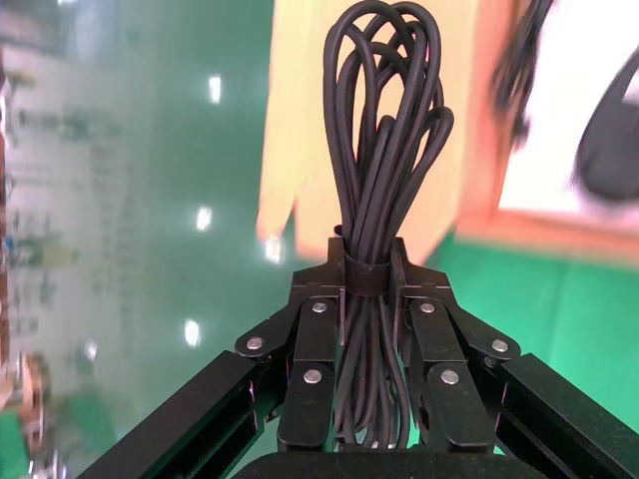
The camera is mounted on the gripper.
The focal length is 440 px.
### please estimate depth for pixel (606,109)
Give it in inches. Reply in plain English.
From the viewpoint of this photo, pixel (606,109) is 10.9 inches away.

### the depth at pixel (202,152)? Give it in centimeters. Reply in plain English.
Pixel (202,152) sits 69.3 centimeters from the camera.

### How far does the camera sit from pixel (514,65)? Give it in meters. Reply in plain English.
The range from the camera to pixel (514,65) is 0.319 meters.

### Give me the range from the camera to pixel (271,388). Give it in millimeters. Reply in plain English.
Pixel (271,388) sits 108 millimeters from the camera.

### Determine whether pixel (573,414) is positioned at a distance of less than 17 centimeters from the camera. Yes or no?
yes

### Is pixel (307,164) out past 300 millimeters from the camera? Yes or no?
yes

